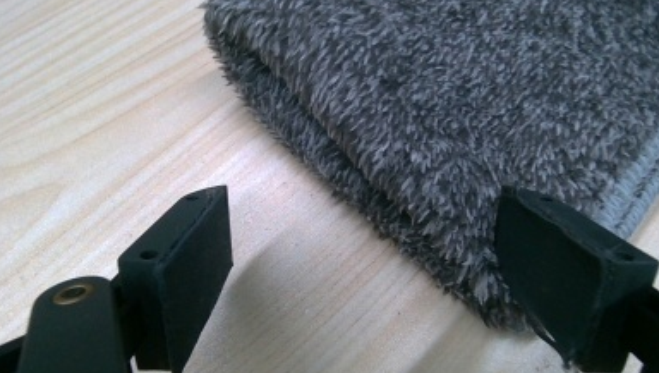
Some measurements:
Estimate the camera's range to the spot at 550,188.
(A) 0.09 m
(B) 0.18 m
Answer: (A)
Which is closer: the spot at 368,146, the spot at 18,157?
(A) the spot at 18,157
(B) the spot at 368,146
Answer: (B)
am i right that the spot at 344,50 is further from camera than the spot at 239,107
(A) No
(B) Yes
Answer: (A)
Between the spot at 572,262 and the spot at 388,368, which is further from where the shot was taken?
(A) the spot at 572,262
(B) the spot at 388,368
Answer: (B)
